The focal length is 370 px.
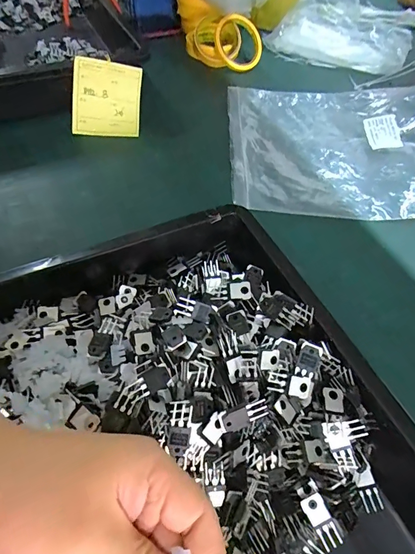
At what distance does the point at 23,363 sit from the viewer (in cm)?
29.4

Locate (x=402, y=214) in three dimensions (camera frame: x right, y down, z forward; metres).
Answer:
(0.258, -0.083, 0.490)

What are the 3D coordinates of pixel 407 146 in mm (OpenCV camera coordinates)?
(306, -200, 567)

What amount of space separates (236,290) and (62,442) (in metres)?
0.177

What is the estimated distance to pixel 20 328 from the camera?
1.041 ft

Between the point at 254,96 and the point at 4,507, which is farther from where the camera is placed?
the point at 254,96

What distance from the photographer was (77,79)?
534mm

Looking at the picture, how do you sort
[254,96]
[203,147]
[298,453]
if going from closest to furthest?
[298,453], [203,147], [254,96]

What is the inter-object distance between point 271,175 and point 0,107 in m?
0.396

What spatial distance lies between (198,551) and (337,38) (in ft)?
2.967

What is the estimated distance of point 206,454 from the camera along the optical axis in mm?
254

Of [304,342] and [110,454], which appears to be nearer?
[110,454]

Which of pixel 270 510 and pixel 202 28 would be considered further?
pixel 202 28

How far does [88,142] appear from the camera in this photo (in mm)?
556

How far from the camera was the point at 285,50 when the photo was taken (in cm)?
79.2

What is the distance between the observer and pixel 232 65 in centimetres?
73.1

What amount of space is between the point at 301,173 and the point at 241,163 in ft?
0.292

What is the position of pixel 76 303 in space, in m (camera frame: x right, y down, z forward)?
(-0.120, 0.025, 0.340)

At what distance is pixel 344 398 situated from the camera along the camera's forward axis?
28.1 centimetres

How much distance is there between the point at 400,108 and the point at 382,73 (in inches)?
6.10

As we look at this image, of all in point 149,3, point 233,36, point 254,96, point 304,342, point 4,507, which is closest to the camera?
point 4,507

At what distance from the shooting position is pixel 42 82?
528 mm

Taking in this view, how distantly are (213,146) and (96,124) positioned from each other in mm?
182
